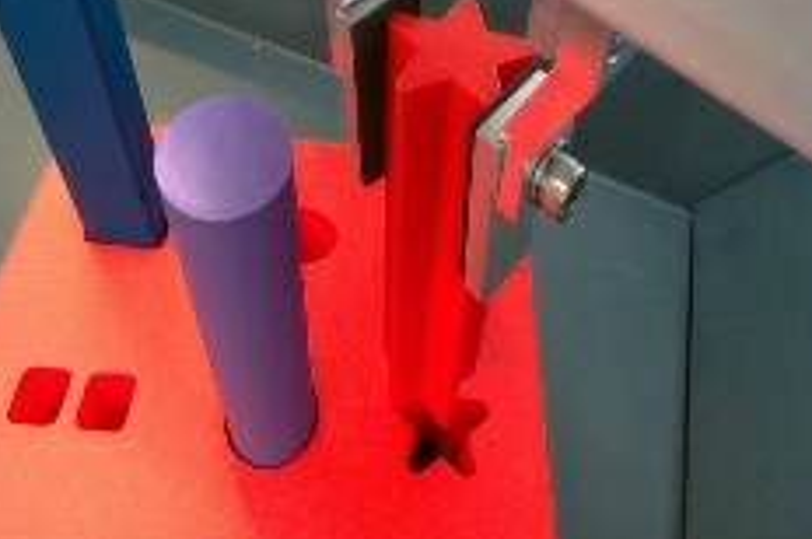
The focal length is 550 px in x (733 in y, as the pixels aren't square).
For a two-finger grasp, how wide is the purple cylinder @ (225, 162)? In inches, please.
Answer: The real width of the purple cylinder @ (225, 162) is roughly 1.1 inches.
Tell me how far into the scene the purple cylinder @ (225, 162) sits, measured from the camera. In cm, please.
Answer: The purple cylinder @ (225, 162) appears at a camera distance of 12.9 centimeters.
